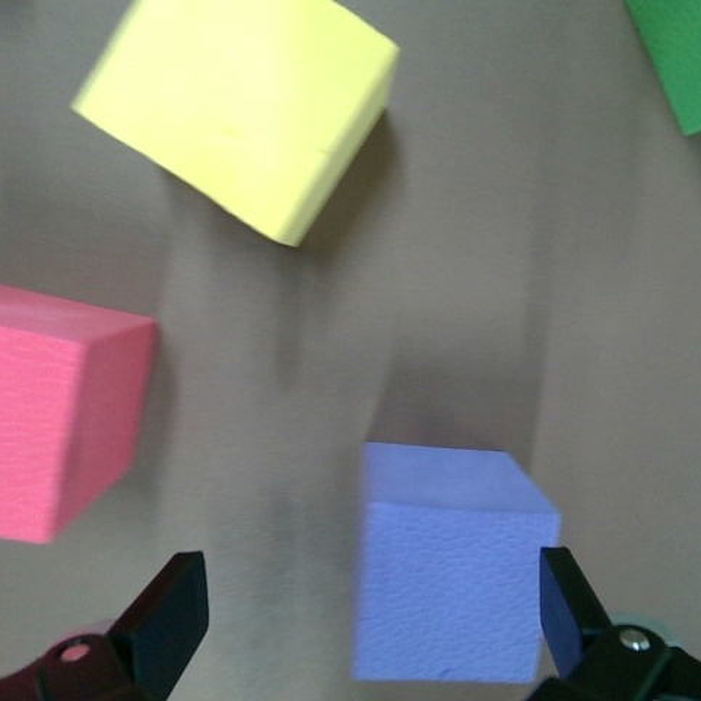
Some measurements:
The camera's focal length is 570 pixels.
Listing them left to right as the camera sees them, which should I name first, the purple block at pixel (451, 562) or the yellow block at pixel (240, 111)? the yellow block
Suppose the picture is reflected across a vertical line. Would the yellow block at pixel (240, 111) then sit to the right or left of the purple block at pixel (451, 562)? right
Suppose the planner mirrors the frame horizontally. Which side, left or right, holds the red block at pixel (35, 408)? right
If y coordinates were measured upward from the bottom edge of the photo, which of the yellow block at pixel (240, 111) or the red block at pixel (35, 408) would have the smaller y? the red block
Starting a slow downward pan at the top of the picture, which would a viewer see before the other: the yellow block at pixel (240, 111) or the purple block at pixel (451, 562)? the yellow block
